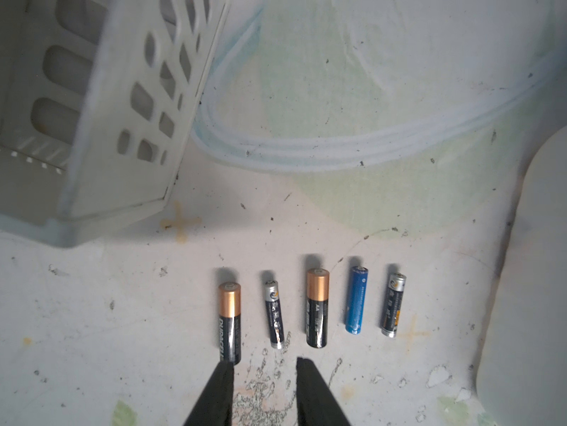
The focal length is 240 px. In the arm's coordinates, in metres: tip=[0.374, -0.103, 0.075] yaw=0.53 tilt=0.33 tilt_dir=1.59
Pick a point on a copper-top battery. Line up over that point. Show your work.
Copper-top battery: pixel (228, 289)
Going straight down, the gripper lands at: (250, 287)
Offset right in the image ≈ -0.014 m
Offset up in the image ≈ 0.004 m
Image right, in the arm's axes = (cos(yaw), sin(yaw)) = (cos(0.53), sin(0.53)) = (0.863, 0.506)
Image up, in the arm's axes = (-sin(yaw), cos(yaw)) = (-0.506, 0.863)
Move = offset right × image right + offset up × image up = -0.014 × (0.863, 0.506) + 0.004 × (-0.506, 0.863) = (-0.014, -0.004) m
New position = tip + move = (0.374, -0.103) + (-0.014, -0.004) = (0.360, -0.107) m
Length of the move = √((-0.014)² + (-0.004)²) = 0.015 m
Lined up already (within 0.02 m)? 0.015 < 0.02, so yes
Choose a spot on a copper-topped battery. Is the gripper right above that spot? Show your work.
Copper-topped battery: pixel (318, 276)
Going straight down, the gripper lands at: (250, 287)
Offset right in the image ≈ 0.041 m
Offset up in the image ≈ 0.009 m
Image right, in the arm's axes = (cos(yaw), sin(yaw)) = (cos(0.53), sin(0.53)) = (0.863, 0.506)
Image up, in the arm's axes = (-sin(yaw), cos(yaw)) = (-0.506, 0.863)
Move = offset right × image right + offset up × image up = 0.041 × (0.863, 0.506) + 0.009 × (-0.506, 0.863) = (0.031, 0.029) m
New position = tip + move = (0.374, -0.103) + (0.031, 0.029) = (0.405, -0.074) m
Length of the move = √(0.031² + 0.029²) = 0.042 m
Lined up (within 0.02 m)? 0.042 ≥ 0.02, so no
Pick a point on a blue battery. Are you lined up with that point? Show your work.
Blue battery: pixel (358, 272)
Going straight down, the gripper lands at: (250, 287)
Offset right in the image ≈ 0.070 m
Offset up in the image ≈ 0.009 m
Image right, in the arm's axes = (cos(yaw), sin(yaw)) = (cos(0.53), sin(0.53)) = (0.863, 0.506)
Image up, in the arm's axes = (-sin(yaw), cos(yaw)) = (-0.506, 0.863)
Move = offset right × image right + offset up × image up = 0.070 × (0.863, 0.506) + 0.009 × (-0.506, 0.863) = (0.056, 0.043) m
New position = tip + move = (0.374, -0.103) + (0.056, 0.043) = (0.430, -0.060) m
Length of the move = √(0.056² + 0.043²) = 0.071 m
Lined up (within 0.02 m)? 0.071 ≥ 0.02, so no
